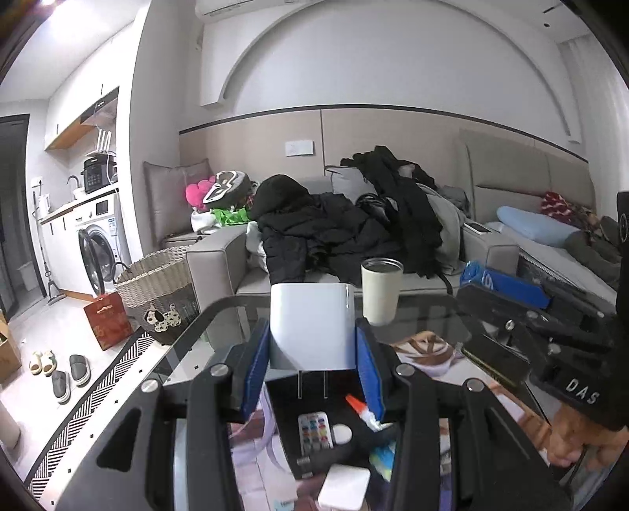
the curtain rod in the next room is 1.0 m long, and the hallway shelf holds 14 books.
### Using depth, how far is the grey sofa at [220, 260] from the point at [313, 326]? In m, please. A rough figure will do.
They're about 0.81m apart.

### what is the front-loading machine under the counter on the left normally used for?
washing clothes

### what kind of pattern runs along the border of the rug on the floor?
black and white zigzags

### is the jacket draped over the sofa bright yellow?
no, it's black

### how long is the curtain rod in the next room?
the curtain rod in the next room is 1.0 m long.

